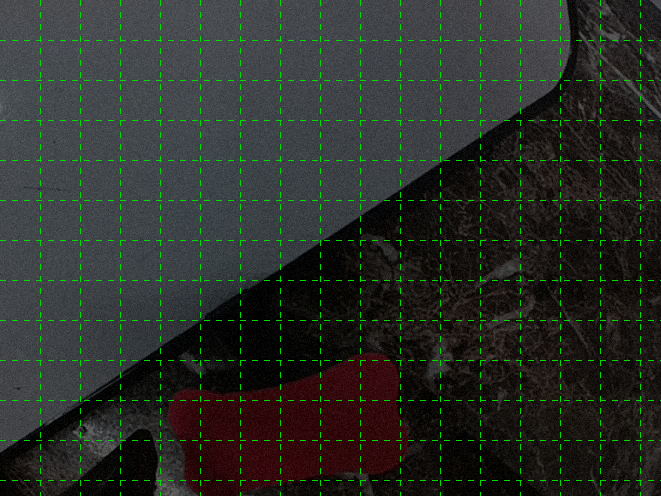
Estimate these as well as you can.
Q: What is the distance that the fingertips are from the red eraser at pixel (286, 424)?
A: 1.3 cm
